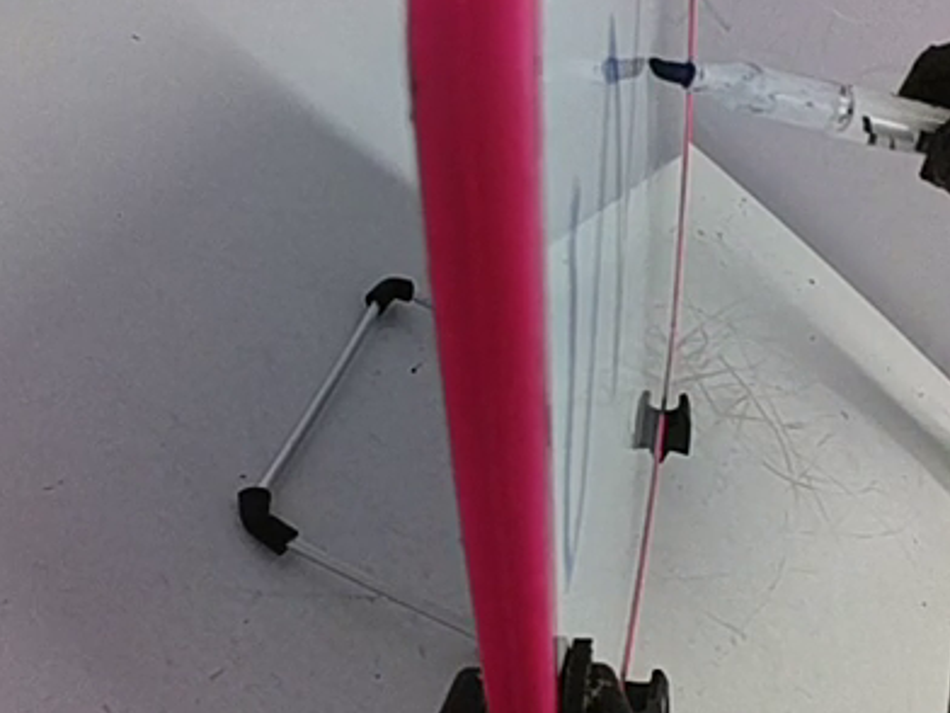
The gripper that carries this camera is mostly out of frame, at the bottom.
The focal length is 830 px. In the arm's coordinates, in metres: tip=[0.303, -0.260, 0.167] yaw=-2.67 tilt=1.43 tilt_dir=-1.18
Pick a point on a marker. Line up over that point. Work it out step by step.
Marker: at (757, 88)
Where the gripper would land: below the image
Error right in the image ≈ 0.007 m
Error up in the image ≈ 0.077 m
Image right, in the arm's axes = (cos(yaw), sin(yaw)) = (cos(-2.67), sin(-2.67)) = (-0.891, -0.454)
Image up, in the arm's axes = (-sin(yaw), cos(yaw)) = (0.454, -0.891)
Move = error right × image right + error up × image up = 0.007 × (-0.891, -0.454) + 0.077 × (0.454, -0.891) = (0.029, -0.072) m
Target = tip + move = (0.303, -0.260) + (0.029, -0.072) = (0.332, -0.332) m
Distance to move = √(0.029² + (-0.072)²) = 0.078 m
Already lined up (within 0.02 m)? 0.078 ≥ 0.02, so no
